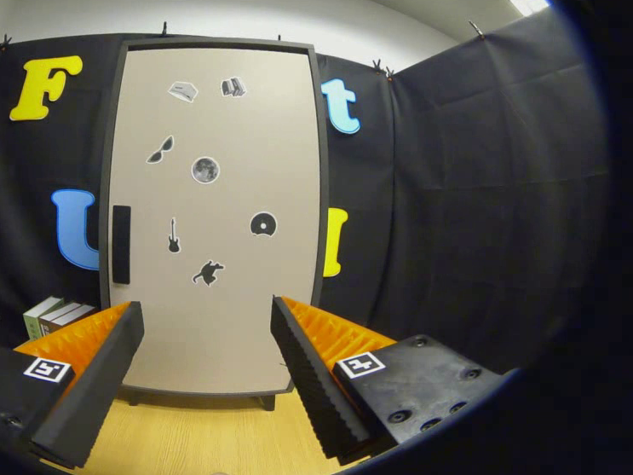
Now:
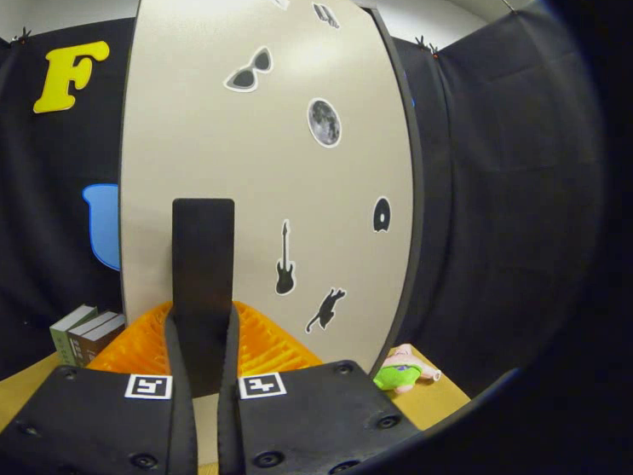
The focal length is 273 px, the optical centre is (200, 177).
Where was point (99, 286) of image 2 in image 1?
[64, 281]
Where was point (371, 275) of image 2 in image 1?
[255, 262]
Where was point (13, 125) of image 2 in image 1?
out of view
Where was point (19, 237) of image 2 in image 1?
out of view
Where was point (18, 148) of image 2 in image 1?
out of view
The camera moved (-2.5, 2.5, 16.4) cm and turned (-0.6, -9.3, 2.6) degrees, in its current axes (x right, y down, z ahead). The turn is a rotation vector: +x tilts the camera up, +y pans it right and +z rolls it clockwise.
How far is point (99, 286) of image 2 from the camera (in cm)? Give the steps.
Same point in image 1: (64, 281)
Lens distortion: too large to triangulate
Depth ≈ 72.5 cm
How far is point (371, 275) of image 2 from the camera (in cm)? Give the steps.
Same point in image 1: (255, 262)
Lens distortion: too large to triangulate
Depth ≈ 24.7 cm
